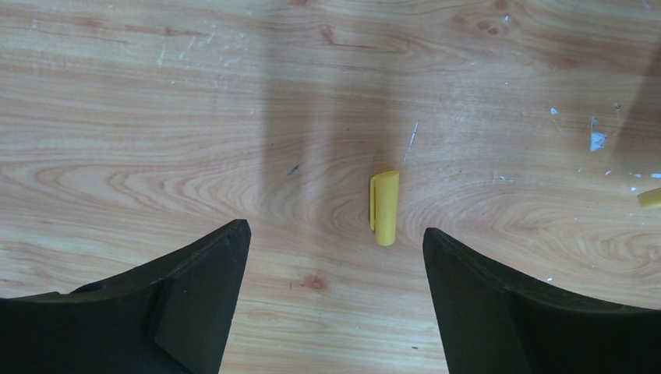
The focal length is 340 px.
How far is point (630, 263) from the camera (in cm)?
19.4
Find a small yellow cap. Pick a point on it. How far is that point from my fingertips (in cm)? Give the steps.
Where the fingertips would meet: pixel (334, 232), depth ≈ 14.9 cm
Small yellow cap: pixel (384, 207), depth ≈ 17.8 cm
Forward = object depth - fingertip depth = 17.8 - 14.9 = 2.9 cm
Right of the fingertips ≈ 2.6 cm
Down from the fingertips ≈ -0.9 cm
Total distance = √(forward² + right² + down²) = √(2.9² + 2.6² + (-0.9)²) = 4.0 cm
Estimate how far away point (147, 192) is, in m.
0.192
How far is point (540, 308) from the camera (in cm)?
6.4
